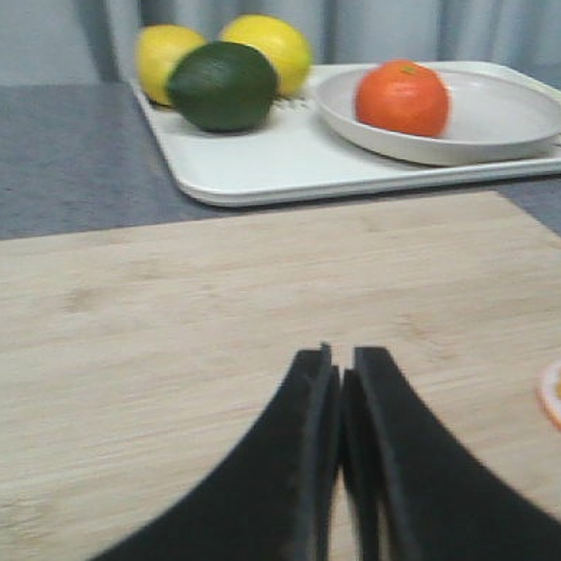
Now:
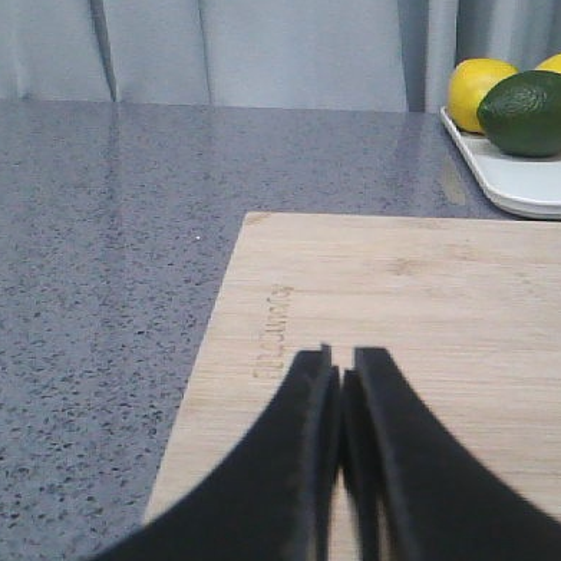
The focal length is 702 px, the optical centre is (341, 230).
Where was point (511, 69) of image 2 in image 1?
[195, 36]
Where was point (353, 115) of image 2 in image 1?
[34, 92]
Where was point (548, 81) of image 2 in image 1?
[230, 53]
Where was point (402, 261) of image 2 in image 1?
[80, 293]
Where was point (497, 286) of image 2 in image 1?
[182, 306]
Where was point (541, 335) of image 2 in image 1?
[224, 358]
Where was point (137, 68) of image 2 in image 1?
out of view
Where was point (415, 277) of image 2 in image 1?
[94, 311]
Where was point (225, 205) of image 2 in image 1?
out of view
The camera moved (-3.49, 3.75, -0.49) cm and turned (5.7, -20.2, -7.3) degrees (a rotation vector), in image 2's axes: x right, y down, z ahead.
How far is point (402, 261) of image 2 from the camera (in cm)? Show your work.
Match in image 1: (80, 293)
Lens distortion: small
Without the rotation = (80, 293) rotated by (-5.7, 20.2, 7.3) degrees = (327, 342)
Disparity in y = 342 − 261 = 81 px
Pixels from centre = 342 − 230 = 112 px
Depth = (focal length × move down − pixels from centre × move ahead) ÷ disparity = (702 × 3.75 − 112 × (-0.49)) ÷ 81 = (2632.5 − (-54.88)) ÷ 81 = 2687.38 ÷ 81 = 33.2 cm
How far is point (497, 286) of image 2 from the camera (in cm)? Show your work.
Match in image 1: (182, 306)
Lens distortion: small
Without the rotation = (182, 306) rotated by (-5.7, 20.2, 7.3) degrees = (419, 371)
Disparity in y = 371 − 286 = 85 px
Pixels from centre = 371 − 230 = 141 px
Depth = (focal length × move down − pixels from centre × move ahead) ÷ disparity = (702 × 3.75 − 141 × (-0.49)) ÷ 85 = (2632.5 − (-69.09)) ÷ 85 = 2701.59 ÷ 85 = 31.8 cm
